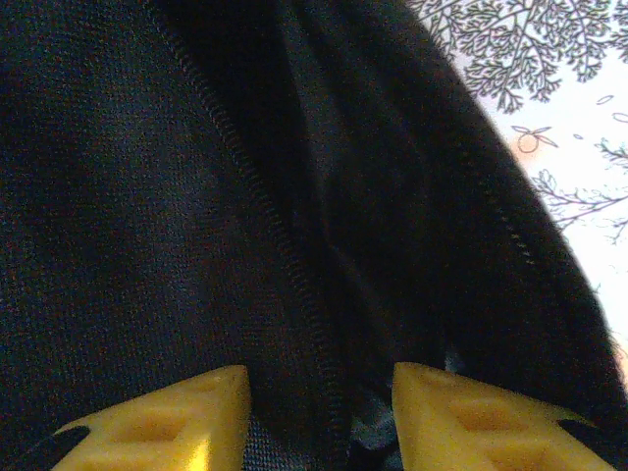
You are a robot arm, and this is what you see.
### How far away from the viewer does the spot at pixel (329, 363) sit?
Relative to the camera, the spot at pixel (329, 363) sits at a depth of 0.095m.

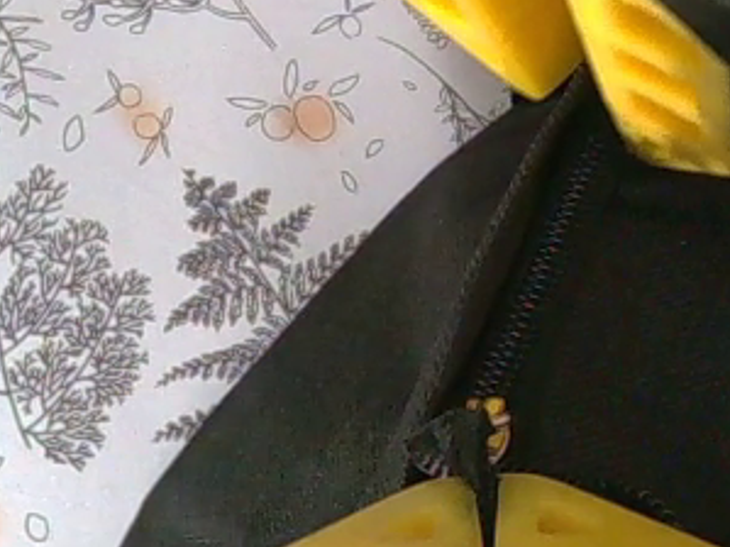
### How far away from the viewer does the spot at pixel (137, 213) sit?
Relative to the camera, the spot at pixel (137, 213) sits at a depth of 0.242m.

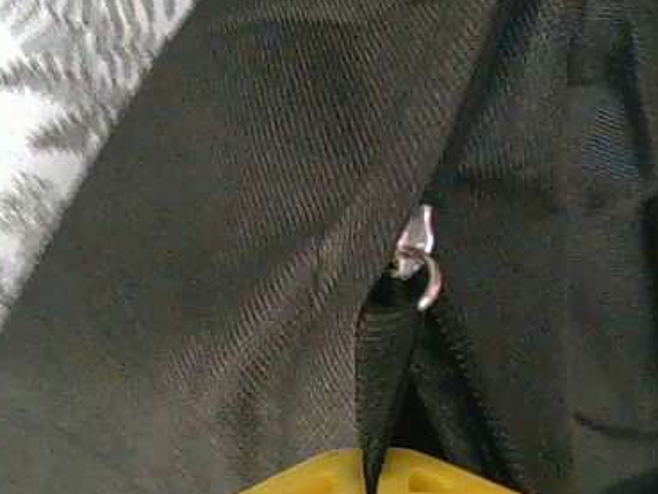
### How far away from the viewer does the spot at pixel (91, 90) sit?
Relative to the camera, the spot at pixel (91, 90) sits at a depth of 0.194m.

